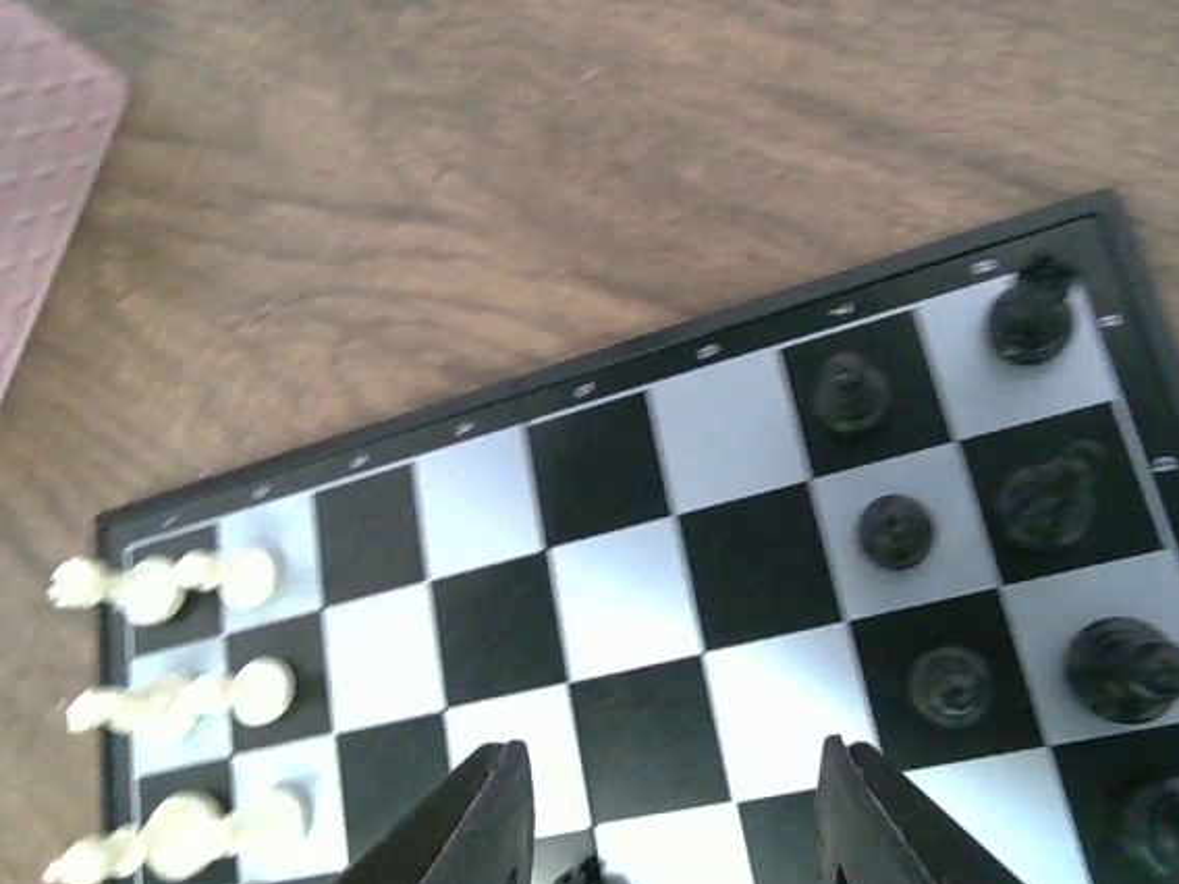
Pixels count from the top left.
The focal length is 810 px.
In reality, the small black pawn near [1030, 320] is 1.6 cm wide.
